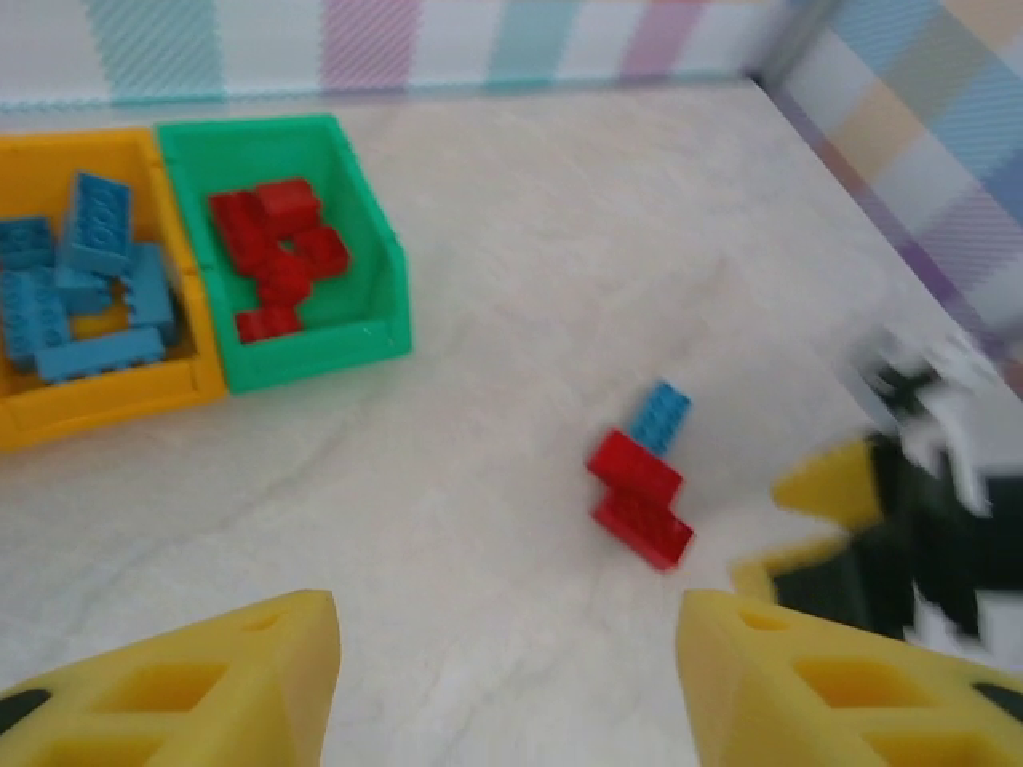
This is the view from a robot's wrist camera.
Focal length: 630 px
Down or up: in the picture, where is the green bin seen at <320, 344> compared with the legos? Up
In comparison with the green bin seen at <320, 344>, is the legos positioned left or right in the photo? Right
